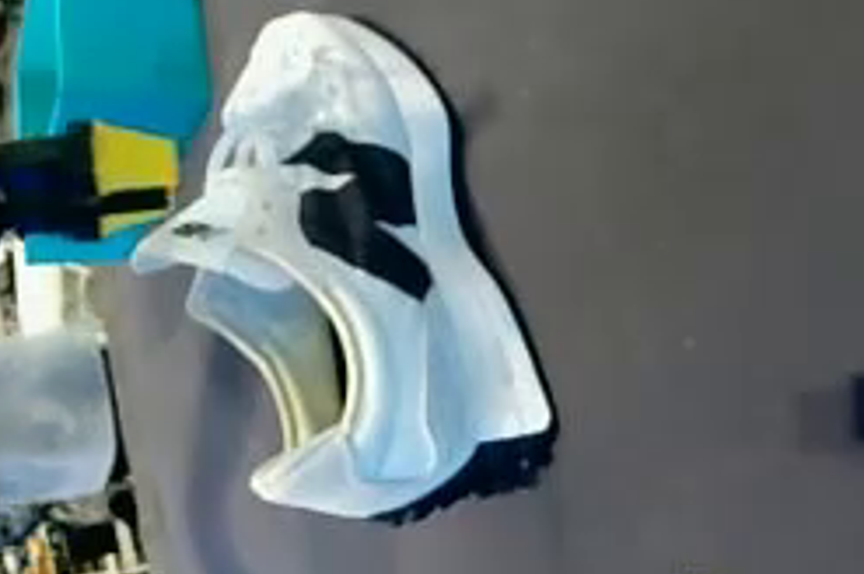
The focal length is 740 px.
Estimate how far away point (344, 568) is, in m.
0.496
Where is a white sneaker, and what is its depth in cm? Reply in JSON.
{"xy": [341, 274], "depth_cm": 30.4}
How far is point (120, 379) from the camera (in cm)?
101.4
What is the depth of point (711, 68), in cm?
23.5
